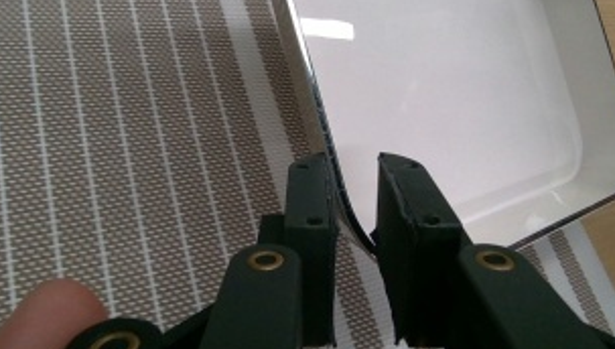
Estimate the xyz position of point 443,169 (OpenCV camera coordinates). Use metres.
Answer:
(0.050, -0.002, 0.162)

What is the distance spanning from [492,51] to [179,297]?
152mm

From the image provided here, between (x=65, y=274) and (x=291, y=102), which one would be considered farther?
(x=291, y=102)

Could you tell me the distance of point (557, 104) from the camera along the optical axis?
0.618ft

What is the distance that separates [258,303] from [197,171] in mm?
110

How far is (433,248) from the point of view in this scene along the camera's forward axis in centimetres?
7.5

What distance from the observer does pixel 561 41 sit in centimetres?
19.1

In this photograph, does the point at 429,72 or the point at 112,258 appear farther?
the point at 429,72

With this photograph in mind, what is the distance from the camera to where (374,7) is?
0.517ft

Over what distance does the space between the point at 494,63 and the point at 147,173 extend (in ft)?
0.467

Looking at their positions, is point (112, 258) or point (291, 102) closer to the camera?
point (112, 258)

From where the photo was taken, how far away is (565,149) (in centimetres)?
18.7

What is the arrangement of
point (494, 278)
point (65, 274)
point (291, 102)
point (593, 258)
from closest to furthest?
point (494, 278), point (65, 274), point (291, 102), point (593, 258)

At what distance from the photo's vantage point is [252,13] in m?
0.201

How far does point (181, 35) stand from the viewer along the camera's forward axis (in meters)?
0.184

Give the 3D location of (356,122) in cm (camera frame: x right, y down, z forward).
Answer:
(1.6, -1.7, 14.4)

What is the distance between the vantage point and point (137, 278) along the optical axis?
0.144 metres

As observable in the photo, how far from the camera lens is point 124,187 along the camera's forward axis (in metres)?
0.154

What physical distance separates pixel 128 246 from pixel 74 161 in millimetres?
35

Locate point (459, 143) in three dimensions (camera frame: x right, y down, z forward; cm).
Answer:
(5.8, -1.2, 16.6)

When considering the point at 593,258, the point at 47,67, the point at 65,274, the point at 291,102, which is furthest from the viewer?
the point at 593,258

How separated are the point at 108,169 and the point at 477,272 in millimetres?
130

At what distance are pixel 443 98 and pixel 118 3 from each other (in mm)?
137
